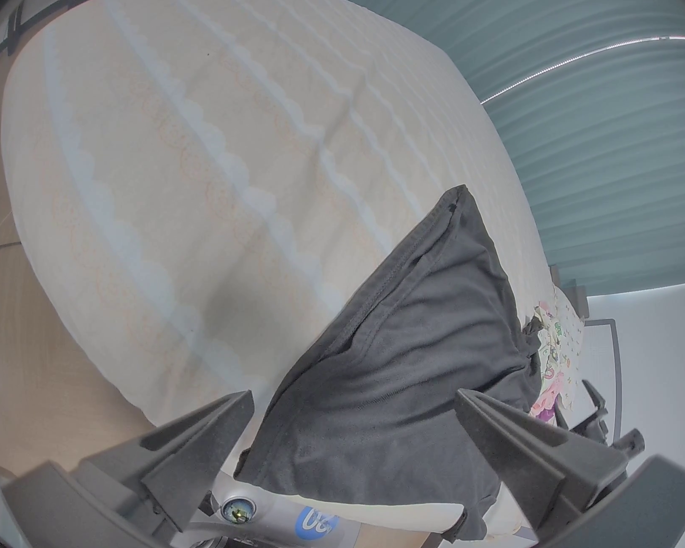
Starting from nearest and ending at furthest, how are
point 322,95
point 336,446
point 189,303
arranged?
1. point 189,303
2. point 336,446
3. point 322,95

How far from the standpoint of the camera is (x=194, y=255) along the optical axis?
10.7 centimetres

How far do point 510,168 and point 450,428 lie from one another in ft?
3.635

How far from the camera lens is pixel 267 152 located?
14.2 cm

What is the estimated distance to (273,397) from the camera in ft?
0.374

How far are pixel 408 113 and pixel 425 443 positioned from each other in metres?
0.416

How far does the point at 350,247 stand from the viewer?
0.170 m

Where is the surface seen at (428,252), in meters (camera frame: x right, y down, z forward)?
(0.086, -0.023, 0.213)

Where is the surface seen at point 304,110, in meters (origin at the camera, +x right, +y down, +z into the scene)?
(-0.034, -0.143, 0.167)

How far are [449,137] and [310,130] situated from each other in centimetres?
32.2

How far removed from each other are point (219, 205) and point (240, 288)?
0.051m

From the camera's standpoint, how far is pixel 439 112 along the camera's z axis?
36.4 centimetres

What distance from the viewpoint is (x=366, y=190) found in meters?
0.192

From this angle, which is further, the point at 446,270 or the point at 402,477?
the point at 446,270

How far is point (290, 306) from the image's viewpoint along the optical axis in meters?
0.134

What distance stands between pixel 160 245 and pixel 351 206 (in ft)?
0.452

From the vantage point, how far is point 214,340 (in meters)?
0.105

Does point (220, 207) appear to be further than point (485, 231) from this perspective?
No

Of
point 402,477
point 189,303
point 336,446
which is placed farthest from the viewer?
point 402,477

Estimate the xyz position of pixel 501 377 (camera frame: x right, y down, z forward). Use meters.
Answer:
(0.281, 0.179, 0.307)

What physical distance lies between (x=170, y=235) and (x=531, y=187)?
1822mm

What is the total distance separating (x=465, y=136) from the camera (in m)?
0.424

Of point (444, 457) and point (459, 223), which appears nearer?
point (444, 457)
